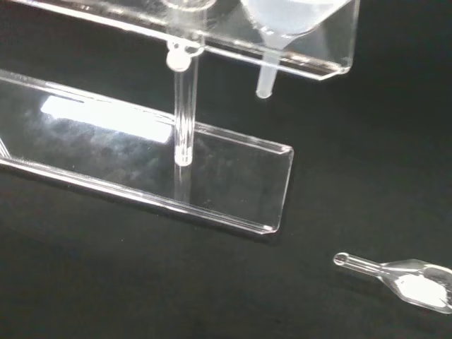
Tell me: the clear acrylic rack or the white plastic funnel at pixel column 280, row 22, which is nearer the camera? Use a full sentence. Of the clear acrylic rack and the white plastic funnel at pixel column 280, row 22, nearest the camera position is the white plastic funnel.
